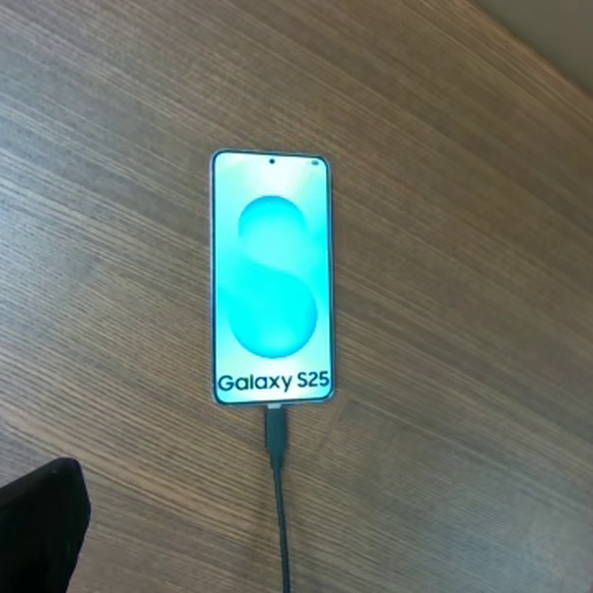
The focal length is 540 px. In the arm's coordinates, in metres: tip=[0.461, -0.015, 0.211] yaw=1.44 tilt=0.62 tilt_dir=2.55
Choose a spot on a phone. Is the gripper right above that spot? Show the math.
Phone: at (270, 186)
Going straight down, the gripper lands at: (229, 391)
Gap right in the image ≈ 0.020 m
Gap up in the image ≈ 0.122 m
Image right, in the arm's axes = (cos(yaw), sin(yaw)) = (cos(1.44), sin(1.44)) = (0.130, 0.991)
Image up, in the arm's axes = (-sin(yaw), cos(yaw)) = (-0.991, 0.130)
Move = gap right * image right + gap up * image up = 0.020 * (0.130, 0.991) + 0.122 * (-0.991, 0.130) = (-0.118, 0.036) m
Target = tip + move = (0.461, -0.015) + (-0.118, 0.036) = (0.343, 0.021) m
Length of the move = sqrt((-0.118)^2 + 0.036^2) = 0.123 m
Lined up (within 0.02 m)? 0.123 >= 0.02, so no
